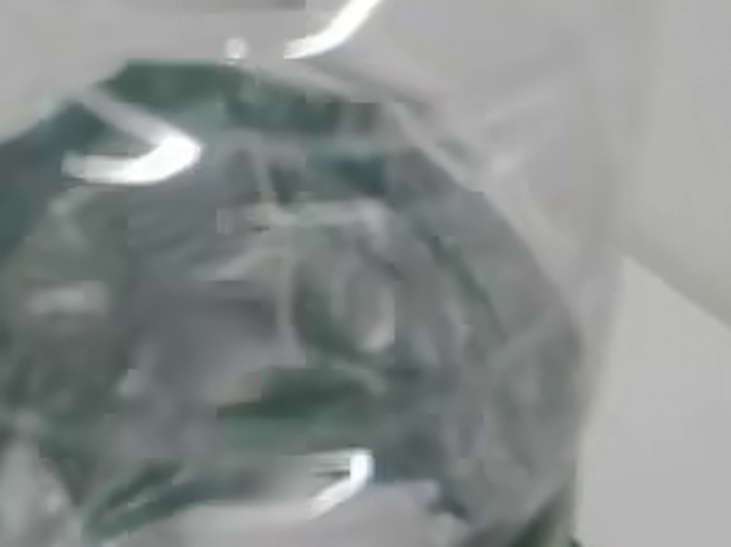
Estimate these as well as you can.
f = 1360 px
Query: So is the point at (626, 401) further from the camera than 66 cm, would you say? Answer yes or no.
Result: no
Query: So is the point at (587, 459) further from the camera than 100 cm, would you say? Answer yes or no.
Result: no
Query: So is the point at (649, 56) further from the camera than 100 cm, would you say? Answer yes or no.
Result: no
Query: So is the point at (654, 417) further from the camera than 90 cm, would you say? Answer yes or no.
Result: no
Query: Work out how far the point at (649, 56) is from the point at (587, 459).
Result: About 15.3 cm.
